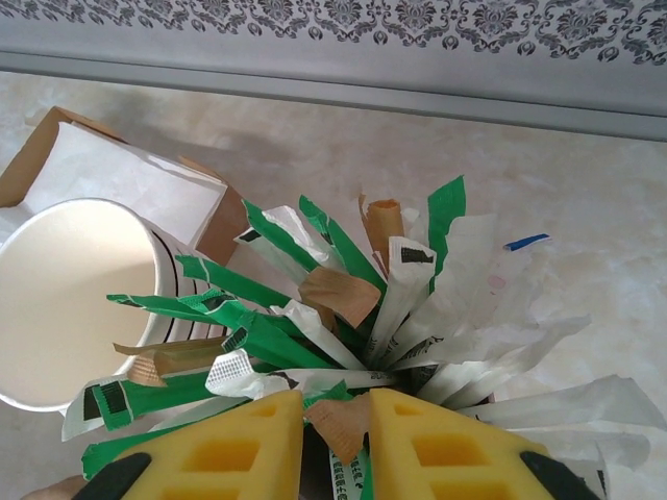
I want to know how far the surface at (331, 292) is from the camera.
The distance from the camera to the surface at (331, 292) is 125 mm.
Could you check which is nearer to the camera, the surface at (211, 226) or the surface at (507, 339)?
Comparing the surface at (211, 226) with the surface at (507, 339), the nearer to the camera is the surface at (507, 339).
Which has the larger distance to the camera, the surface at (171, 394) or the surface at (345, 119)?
Between the surface at (171, 394) and the surface at (345, 119), the one lying at greater depth is the surface at (345, 119).
